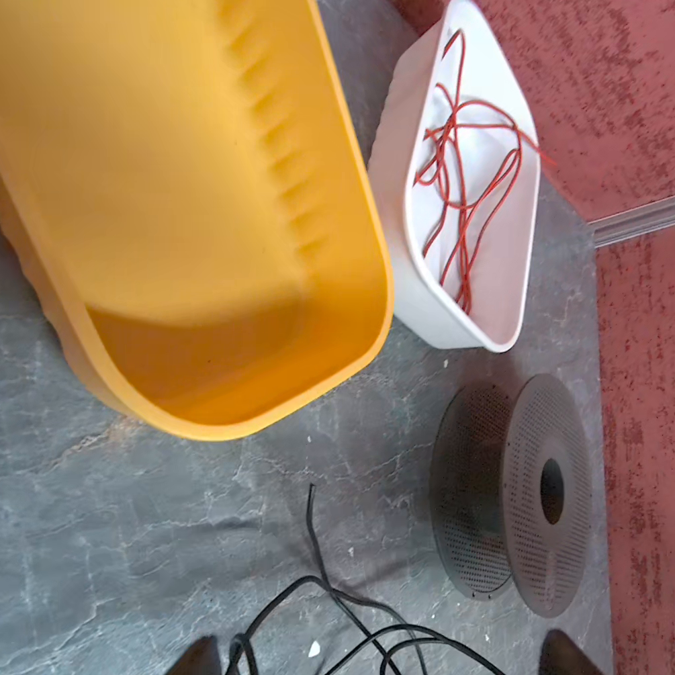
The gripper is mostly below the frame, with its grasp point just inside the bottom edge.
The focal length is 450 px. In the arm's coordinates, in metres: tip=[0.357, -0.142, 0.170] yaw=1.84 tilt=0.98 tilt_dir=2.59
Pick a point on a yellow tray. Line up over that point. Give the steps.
Yellow tray: pixel (154, 129)
Going straight down, the gripper lands at: (104, 561)
Error right in the image ≈ 0.006 m
Error up in the image ≈ 0.195 m
Image right, in the arm's axes = (cos(yaw), sin(yaw)) = (cos(1.84), sin(1.84)) = (-0.266, 0.964)
Image up, in the arm's axes = (-sin(yaw), cos(yaw)) = (-0.964, -0.266)
Move = error right * image right + error up * image up = 0.006 * (-0.266, 0.964) + 0.195 * (-0.964, -0.266) = (-0.190, -0.046) m
Goal = tip + move = (0.357, -0.142) + (-0.190, -0.046) = (0.167, -0.188) m
Length of the move = sqrt((-0.190)^2 + (-0.046)^2) = 0.195 m
Lined up before the move (within 0.02 m)? 0.195 >= 0.02, so no
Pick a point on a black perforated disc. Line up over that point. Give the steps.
Black perforated disc: pixel (543, 460)
Going straight down, the gripper lands at: (104, 561)
Error right in the image ≈ 0.320 m
Error up in the image ≈ 0.043 m
Image right, in the arm's axes = (cos(yaw), sin(yaw)) = (cos(1.84), sin(1.84)) = (-0.266, 0.964)
Image up, in the arm's axes = (-sin(yaw), cos(yaw)) = (-0.964, -0.266)
Move = error right * image right + error up * image up = 0.320 * (-0.266, 0.964) + 0.043 * (-0.964, -0.266) = (-0.127, 0.297) m
Goal = tip + move = (0.357, -0.142) + (-0.127, 0.297) = (0.230, 0.155) m
Length of the move = sqrt((-0.127)^2 + 0.297^2) = 0.323 m
Lined up before the move (within 0.02 m)? 0.323 >= 0.02, so no
